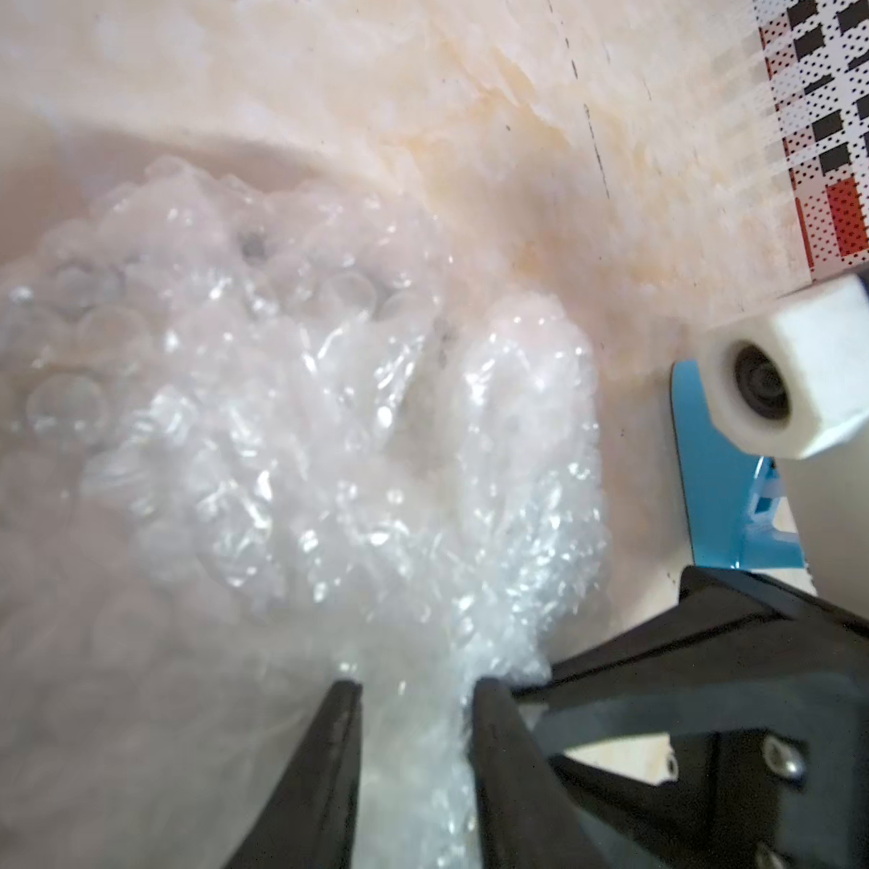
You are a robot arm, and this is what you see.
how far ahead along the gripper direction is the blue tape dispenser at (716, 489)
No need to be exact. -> About 13 centimeters.
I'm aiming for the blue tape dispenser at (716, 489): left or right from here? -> Right.
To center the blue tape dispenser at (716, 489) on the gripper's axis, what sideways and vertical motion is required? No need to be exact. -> 15 centimeters right; 4 centimeters down.
